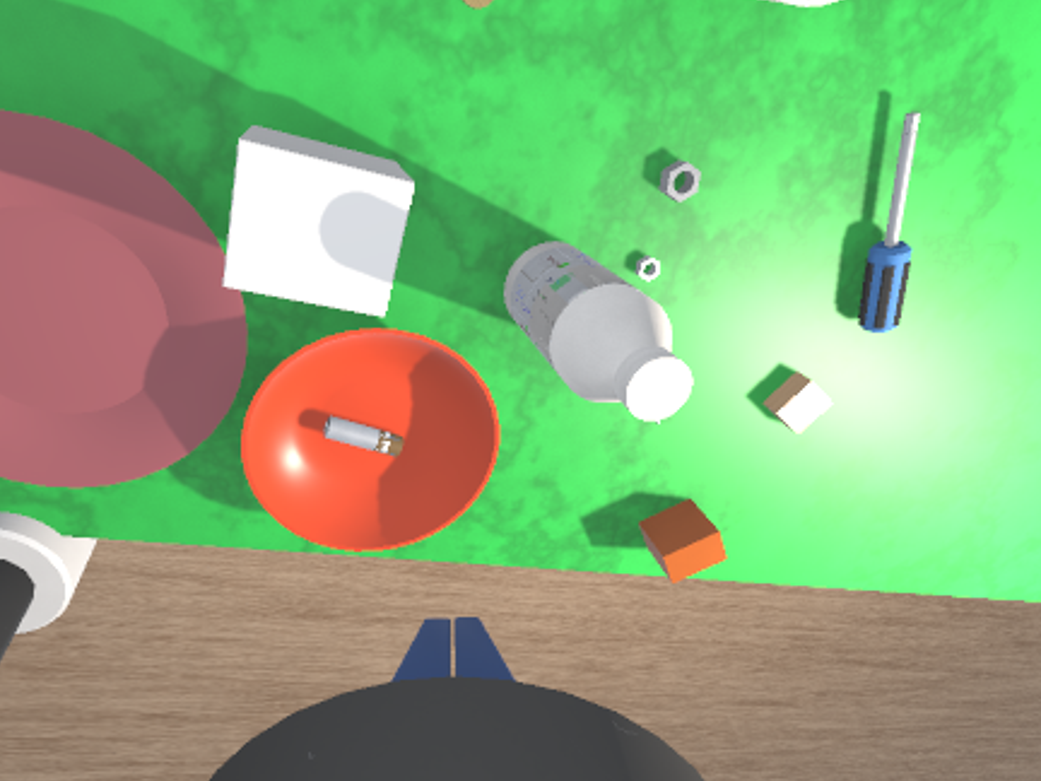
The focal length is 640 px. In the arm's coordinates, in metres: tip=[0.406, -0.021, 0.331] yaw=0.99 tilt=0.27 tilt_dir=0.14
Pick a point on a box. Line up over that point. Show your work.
Box: pixel (314, 222)
Going straight down, the gripper lands at: (364, 281)
Error right in the image ≈ -0.025 m
Error up in the image ≈ 0.051 m
Image right, in the arm's axes = (cos(yaw), sin(yaw)) = (cos(0.99), sin(0.99)) = (0.549, 0.836)
Image up, in the arm's axes = (-sin(yaw), cos(yaw)) = (-0.836, 0.549)
Move = error right · image right + error up · image up = -0.025 · (0.549, 0.836) + 0.051 · (-0.836, 0.549) = (-0.056, 0.007) m
Goal = tip + move = (0.406, -0.021) + (-0.056, 0.007) = (0.350, -0.014) m
Length of the move = √((-0.056)² + 0.007²) = 0.056 m
Lined up already (within 0.02 m)? 0.056 ≥ 0.02, so no
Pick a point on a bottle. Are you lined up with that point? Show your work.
Bottle: pixel (596, 331)
Going straight down, the gripper lands at: (364, 281)
Error right in the image ≈ 0.097 m
Error up in the image ≈ 0.003 m
Image right, in the arm's axes = (cos(yaw), sin(yaw)) = (cos(0.99), sin(0.99)) = (0.549, 0.836)
Image up, in the arm's axes = (-sin(yaw), cos(yaw)) = (-0.836, 0.549)
Move = error right · image right + error up · image up = 0.097 · (0.549, 0.836) + 0.003 · (-0.836, 0.549) = (0.051, 0.083) m
Goal = tip + move = (0.406, -0.021) + (0.051, 0.083) = (0.457, 0.062) m
Length of the move = √(0.051² + 0.083²) = 0.097 m
Lined up (within 0.02 m)? 0.097 ≥ 0.02, so no
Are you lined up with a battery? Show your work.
Battery: pixel (362, 437)
Going straight down, the gripper lands at: (364, 281)
Error right in the image ≈ -0.009 m
Error up in the image ≈ -0.096 m
Image right, in the arm's axes = (cos(yaw), sin(yaw)) = (cos(0.99), sin(0.99)) = (0.549, 0.836)
Image up, in the arm's axes = (-sin(yaw), cos(yaw)) = (-0.836, 0.549)
Move = error right · image right + error up · image up = -0.009 · (0.549, 0.836) + (-0.096) · (-0.836, 0.549) = (0.075, -0.060) m
Goal = tip + move = (0.406, -0.021) + (0.075, -0.060) = (0.481, -0.081) m
Length of the move = √(0.075² + (-0.060)²) = 0.096 m
Lined up (within 0.02 m)? 0.096 ≥ 0.02, so no
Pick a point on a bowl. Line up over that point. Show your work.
Bowl: pixel (357, 478)
Going straight down, the gripper lands at: (364, 281)
Error right in the image ≈ -0.015 m
Error up in the image ≈ -0.136 m
Image right, in the arm's axes = (cos(yaw), sin(yaw)) = (cos(0.99), sin(0.99)) = (0.549, 0.836)
Image up, in the arm's axes = (-sin(yaw), cos(yaw)) = (-0.836, 0.549)
Move = error right · image right + error up · image up = -0.015 · (0.549, 0.836) + (-0.136) · (-0.836, 0.549) = (0.105, -0.087) m
Goal = tip + move = (0.406, -0.021) + (0.105, -0.087) = (0.511, -0.108) m
Length of the move = √(0.105² + (-0.087)²) = 0.136 m
Lined up already (within 0.02 m)? 0.136 ≥ 0.02, so no
